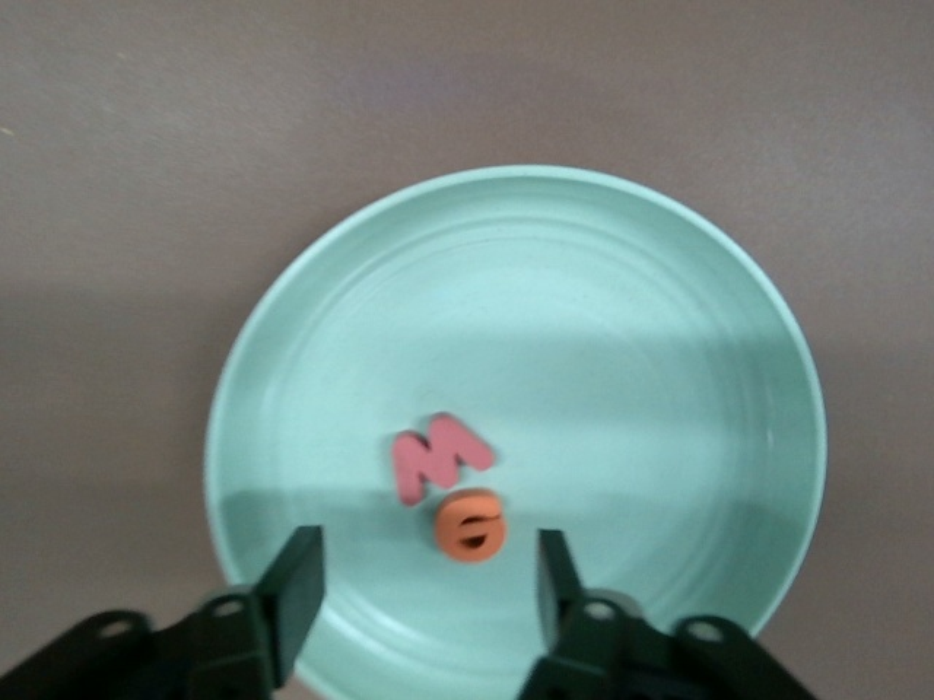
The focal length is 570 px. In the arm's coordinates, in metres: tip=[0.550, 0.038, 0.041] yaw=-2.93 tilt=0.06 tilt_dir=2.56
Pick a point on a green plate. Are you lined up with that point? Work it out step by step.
Green plate: at (520, 292)
Spot straight below the gripper: (434, 503)
Gap right in the image: about 0.030 m
Gap up in the image: about 0.075 m
Image right, in the arm's axes = (cos(yaw), sin(yaw)) = (cos(-2.93), sin(-2.93)) = (-0.978, -0.210)
Image up, in the arm's axes = (-sin(yaw), cos(yaw)) = (0.210, -0.978)
Move = gap right * image right + gap up * image up = 0.030 * (-0.978, -0.210) + 0.075 * (0.210, -0.978) = (-0.014, -0.080) m
Goal = tip + move = (0.550, 0.038) + (-0.014, -0.080) = (0.536, -0.042) m
Length of the move = sqrt((-0.014)^2 + (-0.080)^2) = 0.081 m
Lined up (within 0.02 m)? 0.081 >= 0.02, so no
